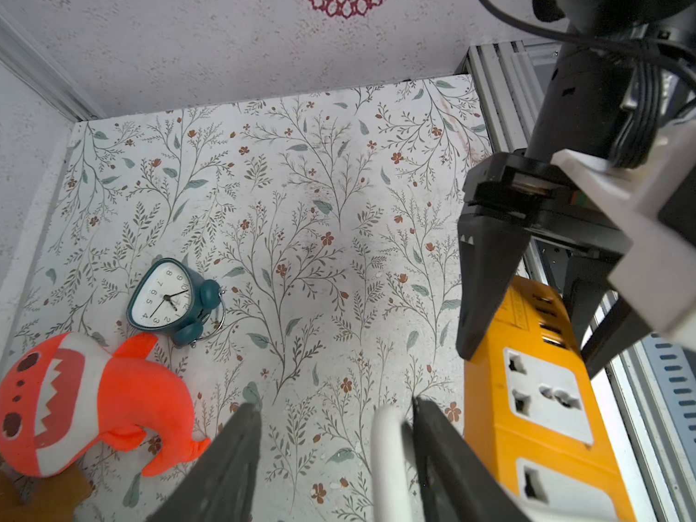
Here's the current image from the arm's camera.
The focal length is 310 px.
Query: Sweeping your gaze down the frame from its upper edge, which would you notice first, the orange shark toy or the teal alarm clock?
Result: the teal alarm clock
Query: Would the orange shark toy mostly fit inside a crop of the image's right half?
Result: no
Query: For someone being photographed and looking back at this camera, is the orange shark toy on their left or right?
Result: right
